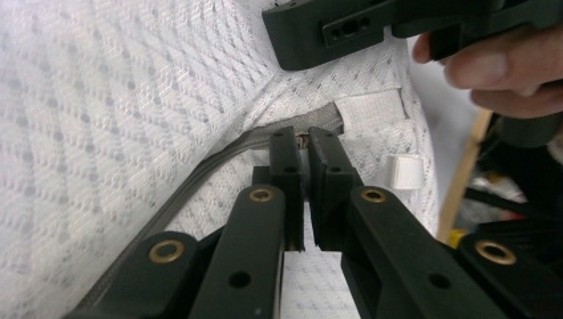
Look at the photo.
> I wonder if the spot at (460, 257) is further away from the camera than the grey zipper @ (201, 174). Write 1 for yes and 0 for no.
0
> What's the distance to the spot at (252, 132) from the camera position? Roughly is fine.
12cm
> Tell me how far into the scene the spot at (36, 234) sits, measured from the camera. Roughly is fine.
8cm
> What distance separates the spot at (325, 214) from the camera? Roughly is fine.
8cm
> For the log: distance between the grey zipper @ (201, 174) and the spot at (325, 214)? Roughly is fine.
5cm
